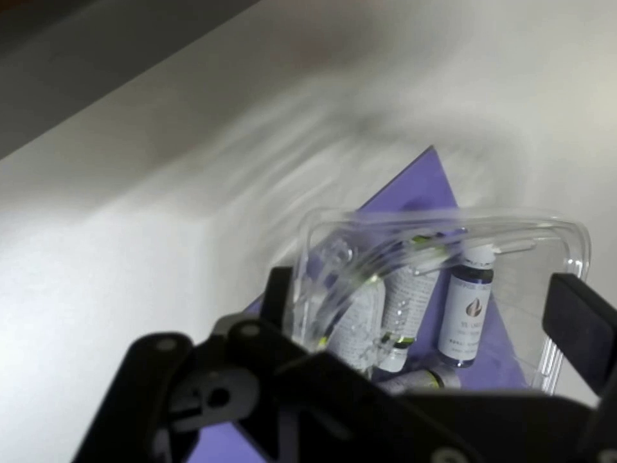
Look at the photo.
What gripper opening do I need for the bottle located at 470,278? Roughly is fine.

25mm.

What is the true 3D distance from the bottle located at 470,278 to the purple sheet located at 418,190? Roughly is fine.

64mm.

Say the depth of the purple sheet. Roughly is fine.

263mm.

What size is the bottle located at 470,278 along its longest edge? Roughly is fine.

78mm.

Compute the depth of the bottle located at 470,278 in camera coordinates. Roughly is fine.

282mm.

